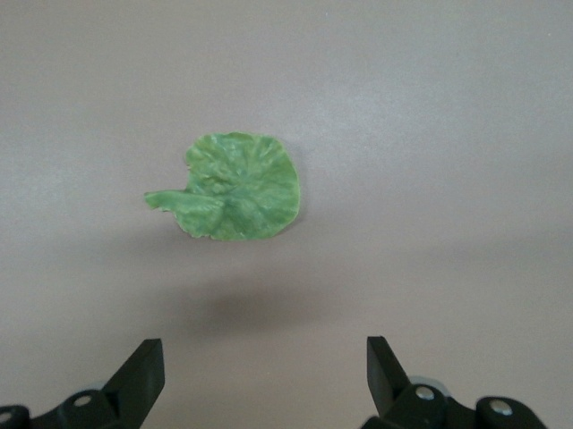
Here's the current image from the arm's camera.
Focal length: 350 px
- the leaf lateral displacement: 3.2 centimeters left.
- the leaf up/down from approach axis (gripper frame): 6.0 centimeters up.
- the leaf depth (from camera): 33.1 centimeters.
